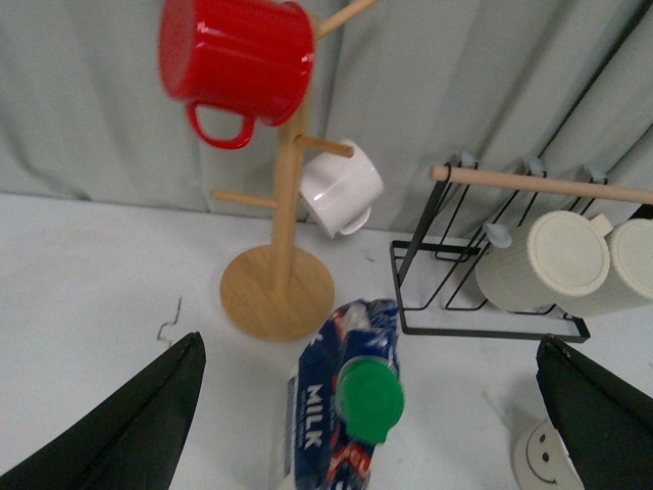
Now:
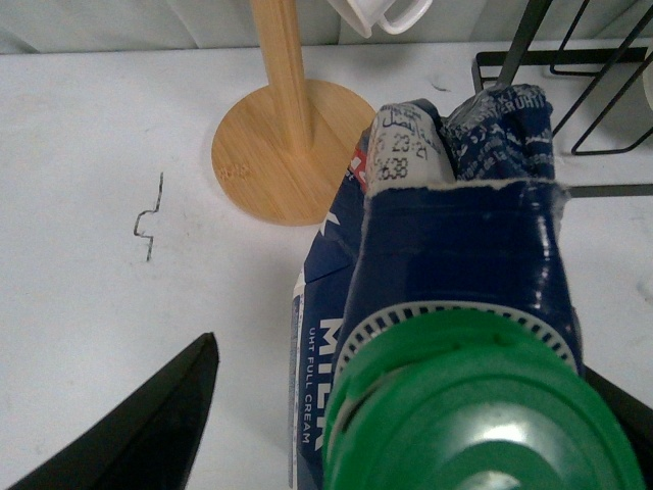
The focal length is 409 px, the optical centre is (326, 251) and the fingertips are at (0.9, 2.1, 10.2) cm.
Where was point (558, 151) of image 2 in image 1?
[439, 306]
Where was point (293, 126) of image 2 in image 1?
[279, 278]
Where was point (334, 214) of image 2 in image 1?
[321, 335]
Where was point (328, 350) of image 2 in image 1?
[312, 400]
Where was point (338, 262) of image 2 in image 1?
[319, 358]
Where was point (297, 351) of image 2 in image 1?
[293, 404]
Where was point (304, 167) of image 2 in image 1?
[281, 303]
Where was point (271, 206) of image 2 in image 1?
[259, 326]
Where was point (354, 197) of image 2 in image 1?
[330, 330]
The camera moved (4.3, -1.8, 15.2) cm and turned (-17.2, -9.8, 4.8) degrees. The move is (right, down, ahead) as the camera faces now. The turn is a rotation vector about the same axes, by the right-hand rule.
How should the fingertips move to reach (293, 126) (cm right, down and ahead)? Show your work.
Same point in image 1: (279, 278)
Lens distortion: small
Without the rotation = (279, 278) rotated by (17.2, 9.8, -4.8) degrees = (347, 154)
Parallax in x = 347 - 293 = 54 px
Pixels from centre = 347 - 326 = 21 px
Depth = (focal length * move right - pixels from centre * move ahead) / parallax = (409 * 4.3 - 21 * 15.2) / 54 = (1758.7 - 319.2) / 54 = 1439.5 / 54 = 26.7 cm
Right of the camera = (x - centre x) * depth / focal length = (293 - 326) * 26.7 / 409 = -2.2 cm
Down from the camera = (y - centre y) * depth / focal length = (126 - 251) * 26.7 / 409 = -8.2 cm
Offset = (right, down, depth) - fingertips = (-2.2, -8.2, 26.7) - (0.9, 2.1, 10.2) = (-3.1, -10.3, 16.5) cm
Between the fingers? no
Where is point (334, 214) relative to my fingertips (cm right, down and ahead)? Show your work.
Same point in image 1: (321, 335)
Lens distortion: small
Without the rotation = (321, 335) rotated by (17.2, 9.8, -4.8) degrees = (393, 208)
Parallax in x = 393 - 334 = 59 px
Pixels from centre = 393 - 326 = 67 px
Depth = (focal length * move right - pixels from centre * move ahead) / parallax = (409 * 4.3 - 67 * 15.2) / 59 = (1758.7 - 1018.4) / 59 = 740.3 / 59 = 12.5 cm
Right of the camera = (x - centre x) * depth / focal length = (334 - 326) * 12.5 / 409 = 0.2 cm
Down from the camera = (y - centre y) * depth / focal length = (214 - 251) * 12.5 / 409 = -1.1 cm
Offset = (right, down, depth) - fingertips = (0.2, -1.1, 12.5) - (0.9, 2.1, 10.2) = (-0.7, -3.2, 2.3) cm
Between the fingers? no
